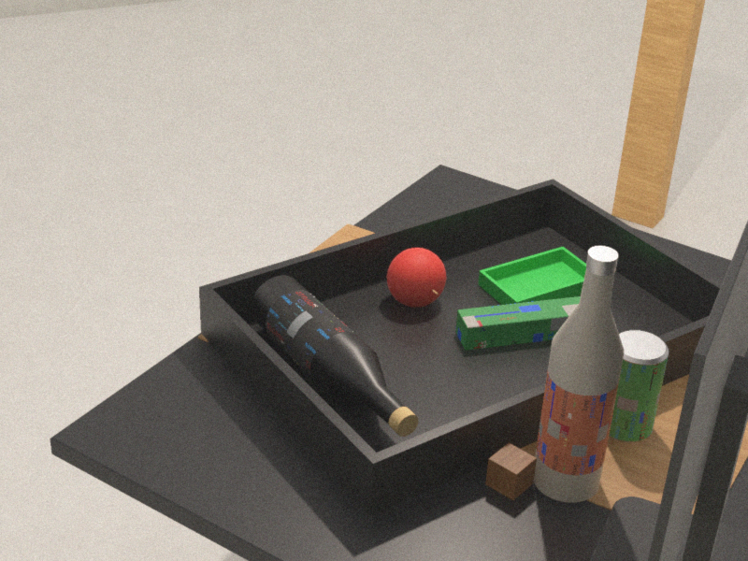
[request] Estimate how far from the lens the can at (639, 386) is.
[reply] 1.41 m
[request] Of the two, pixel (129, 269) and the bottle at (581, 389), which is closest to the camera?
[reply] The bottle at (581, 389)
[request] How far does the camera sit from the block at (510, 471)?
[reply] 1.35 m
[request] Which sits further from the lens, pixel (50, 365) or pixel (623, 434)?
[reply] Pixel (50, 365)
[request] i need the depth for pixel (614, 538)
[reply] 1.31 m
